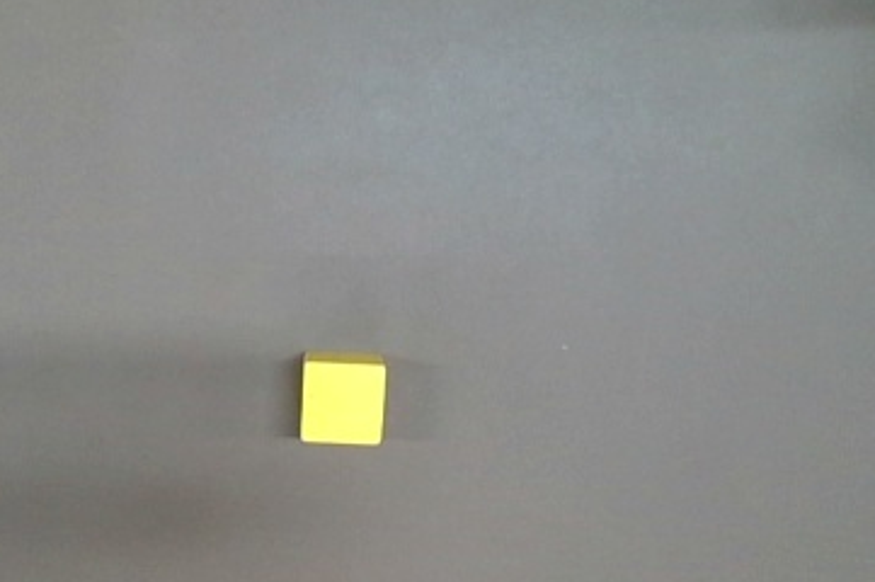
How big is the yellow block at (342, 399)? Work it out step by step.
Real span ≈ 5.3 cm
Edge pixels: (341, 441), (345, 354)
Apparent span = sqrt((345 - 341)^2 + (441 - 354)^2) = 87 px
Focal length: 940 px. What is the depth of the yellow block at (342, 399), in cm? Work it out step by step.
Depth = focal length * real span / apparent span = 940 * 5.3 / 87 = 57.3 cm
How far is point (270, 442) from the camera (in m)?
0.621
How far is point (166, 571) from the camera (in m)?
0.641
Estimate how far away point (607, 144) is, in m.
0.573
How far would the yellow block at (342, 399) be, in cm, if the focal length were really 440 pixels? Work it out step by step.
Depth = focal length * real span / apparent span = 440 * 5.3 / 87 = 26.8 cm
